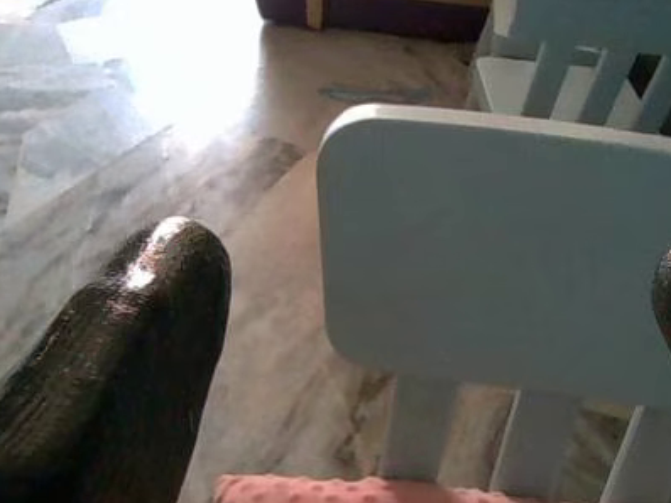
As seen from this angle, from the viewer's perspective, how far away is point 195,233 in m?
0.095

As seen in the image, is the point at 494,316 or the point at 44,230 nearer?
the point at 494,316

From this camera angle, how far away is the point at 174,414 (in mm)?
84

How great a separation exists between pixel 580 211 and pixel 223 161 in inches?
44.34

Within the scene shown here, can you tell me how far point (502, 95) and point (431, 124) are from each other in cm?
78.3

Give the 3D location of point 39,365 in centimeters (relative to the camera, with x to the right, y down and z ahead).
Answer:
(-2.8, 1.1, 6.9)

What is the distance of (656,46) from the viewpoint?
924mm

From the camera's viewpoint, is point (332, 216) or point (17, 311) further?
point (17, 311)

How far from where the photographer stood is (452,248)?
0.431 meters

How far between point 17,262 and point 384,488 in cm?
89.6

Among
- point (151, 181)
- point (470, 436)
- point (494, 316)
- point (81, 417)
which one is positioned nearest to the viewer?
point (81, 417)

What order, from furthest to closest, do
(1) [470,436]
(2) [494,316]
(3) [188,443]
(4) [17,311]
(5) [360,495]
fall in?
1. (4) [17,311]
2. (1) [470,436]
3. (5) [360,495]
4. (2) [494,316]
5. (3) [188,443]

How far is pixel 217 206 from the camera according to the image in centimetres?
134.2

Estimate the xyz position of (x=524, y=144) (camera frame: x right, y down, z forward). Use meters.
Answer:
(0.113, -0.064, 0.395)

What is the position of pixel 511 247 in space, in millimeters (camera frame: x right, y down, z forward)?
(112, -3, 426)

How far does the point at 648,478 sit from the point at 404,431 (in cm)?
19.6

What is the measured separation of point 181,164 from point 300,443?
69.6 centimetres

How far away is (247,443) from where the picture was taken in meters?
0.973

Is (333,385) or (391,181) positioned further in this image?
(333,385)

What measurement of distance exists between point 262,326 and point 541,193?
30.55 inches

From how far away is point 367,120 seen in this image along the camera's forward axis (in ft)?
1.318

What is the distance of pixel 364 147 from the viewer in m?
0.404

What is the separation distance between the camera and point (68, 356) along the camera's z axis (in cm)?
6.9
